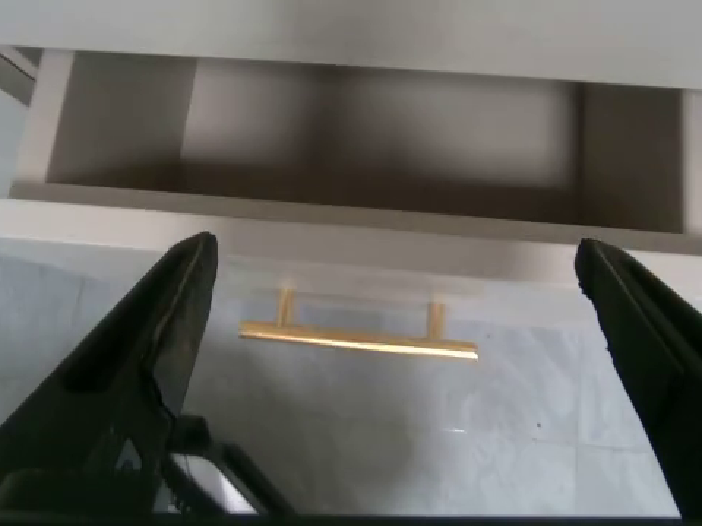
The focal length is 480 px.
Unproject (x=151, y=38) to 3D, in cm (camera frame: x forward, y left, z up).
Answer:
(19.6, 8.1, 9.1)

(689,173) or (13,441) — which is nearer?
(13,441)

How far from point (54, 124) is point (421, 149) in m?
0.252

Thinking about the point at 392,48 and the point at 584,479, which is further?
the point at 584,479

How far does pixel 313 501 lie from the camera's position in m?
0.721

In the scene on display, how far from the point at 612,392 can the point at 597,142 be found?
46.2cm

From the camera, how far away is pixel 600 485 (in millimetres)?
674

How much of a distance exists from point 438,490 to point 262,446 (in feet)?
0.877

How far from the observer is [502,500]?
689 mm

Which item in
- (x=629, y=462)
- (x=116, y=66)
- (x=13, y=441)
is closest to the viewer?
(x=13, y=441)

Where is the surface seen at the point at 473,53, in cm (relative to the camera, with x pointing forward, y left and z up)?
(18.2, -4.7, 8.1)

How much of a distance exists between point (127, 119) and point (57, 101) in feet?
0.208

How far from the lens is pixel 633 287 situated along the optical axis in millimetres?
101

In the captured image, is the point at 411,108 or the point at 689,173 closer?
the point at 689,173

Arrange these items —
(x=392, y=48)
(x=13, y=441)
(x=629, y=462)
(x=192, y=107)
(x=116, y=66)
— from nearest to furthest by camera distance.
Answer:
(x=13, y=441) < (x=392, y=48) < (x=116, y=66) < (x=192, y=107) < (x=629, y=462)

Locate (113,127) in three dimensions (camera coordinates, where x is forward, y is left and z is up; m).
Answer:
(0.305, 0.149, 0.085)

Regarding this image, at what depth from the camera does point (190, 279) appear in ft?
0.356

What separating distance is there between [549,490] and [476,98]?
0.580m

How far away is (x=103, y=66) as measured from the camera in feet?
0.945

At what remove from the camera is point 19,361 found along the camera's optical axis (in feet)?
2.423

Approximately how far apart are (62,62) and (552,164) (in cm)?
33.9

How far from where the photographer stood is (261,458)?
726 millimetres

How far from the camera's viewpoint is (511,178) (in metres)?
0.381
